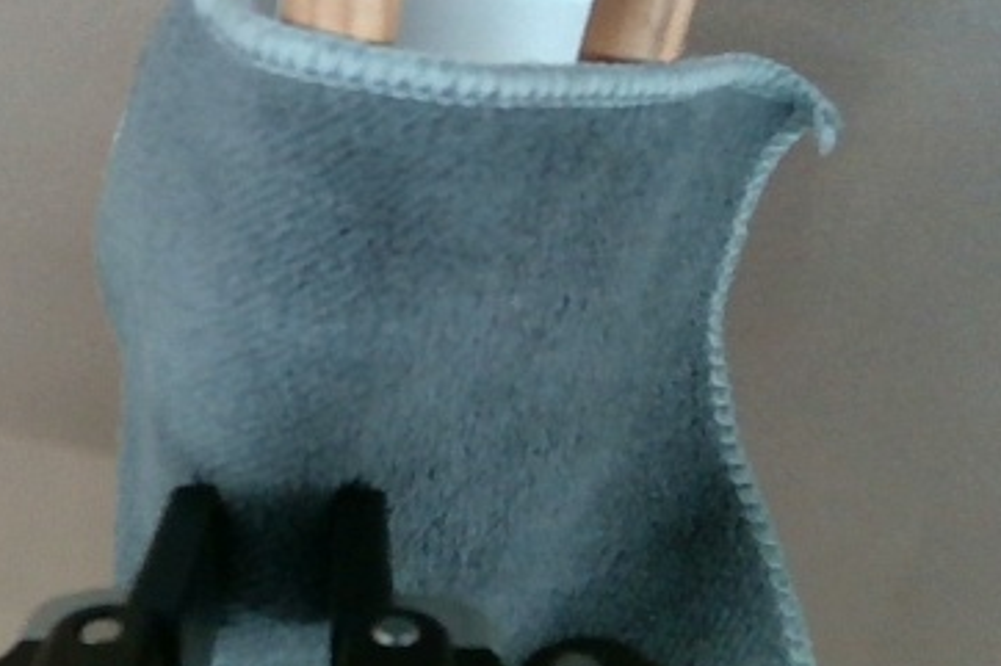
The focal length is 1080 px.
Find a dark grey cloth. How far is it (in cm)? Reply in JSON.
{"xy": [407, 272], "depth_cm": 15.2}
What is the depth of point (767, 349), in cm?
28.8
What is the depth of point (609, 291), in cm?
16.7
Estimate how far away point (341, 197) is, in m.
0.145
